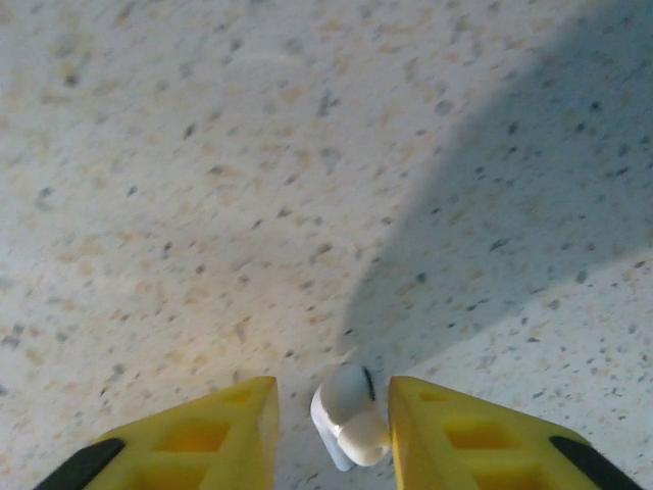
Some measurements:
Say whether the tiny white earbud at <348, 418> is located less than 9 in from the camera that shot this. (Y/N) Y
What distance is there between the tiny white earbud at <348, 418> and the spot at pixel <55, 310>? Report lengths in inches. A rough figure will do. Just about 3 in.
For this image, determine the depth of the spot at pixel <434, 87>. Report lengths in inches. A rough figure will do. Around 3 in.
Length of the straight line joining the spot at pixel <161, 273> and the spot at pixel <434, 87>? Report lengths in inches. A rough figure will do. My estimate is 3 in.
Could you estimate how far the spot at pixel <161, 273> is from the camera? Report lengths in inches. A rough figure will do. The camera is 3 in from the spot at pixel <161, 273>.
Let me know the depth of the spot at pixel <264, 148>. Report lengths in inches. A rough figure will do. Its depth is about 3 in.
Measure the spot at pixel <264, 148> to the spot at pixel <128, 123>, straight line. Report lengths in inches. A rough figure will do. The distance is about 1 in.
